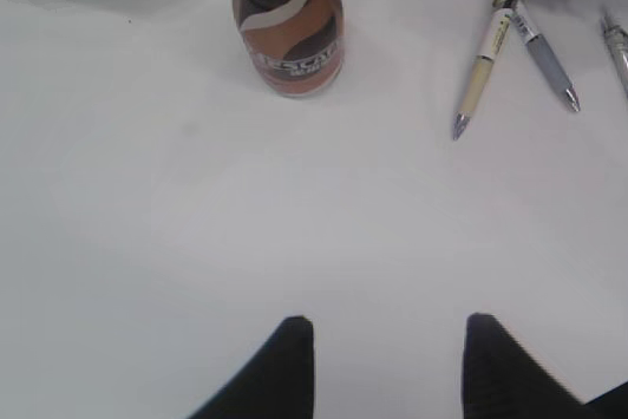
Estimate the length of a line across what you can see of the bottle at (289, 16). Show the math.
Physical size ≈ 5.4 cm
Endpoints: (236, 20), (342, 13)
Size in the image = √((342 - 236)² + (20 - 13)²) = 106 px
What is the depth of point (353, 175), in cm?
37.4
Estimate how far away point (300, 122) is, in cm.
37.6
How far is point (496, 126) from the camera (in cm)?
38.2
